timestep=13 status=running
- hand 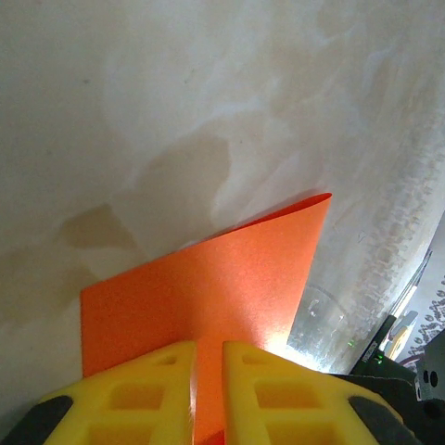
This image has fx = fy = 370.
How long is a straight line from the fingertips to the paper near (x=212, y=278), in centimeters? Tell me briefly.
Close to 2.1 cm.
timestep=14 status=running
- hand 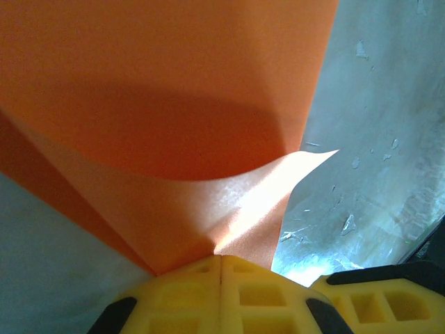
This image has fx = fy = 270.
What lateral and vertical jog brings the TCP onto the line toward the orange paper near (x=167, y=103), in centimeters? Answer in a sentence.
Move 1.2 cm left and 5.8 cm up.
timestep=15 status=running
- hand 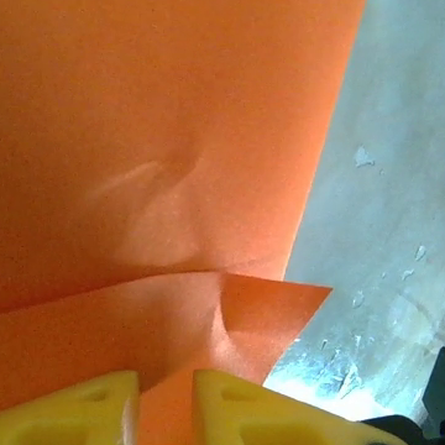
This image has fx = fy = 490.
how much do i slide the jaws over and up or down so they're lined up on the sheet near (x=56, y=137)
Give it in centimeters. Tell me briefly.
1.4 cm left and 5.3 cm up, then it's aligned.
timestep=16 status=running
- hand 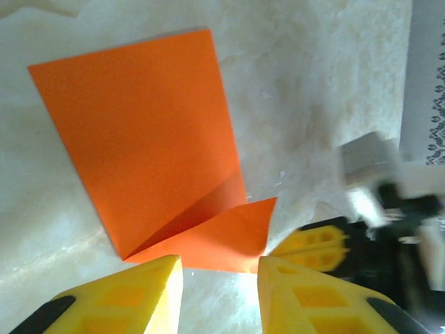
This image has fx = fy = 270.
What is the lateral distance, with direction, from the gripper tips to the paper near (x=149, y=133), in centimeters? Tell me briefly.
Around 3.7 cm left.
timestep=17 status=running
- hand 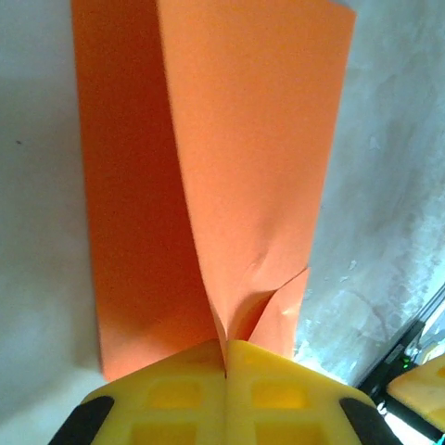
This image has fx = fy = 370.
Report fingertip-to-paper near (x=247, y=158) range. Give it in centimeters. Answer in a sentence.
The gap is 5.6 cm.
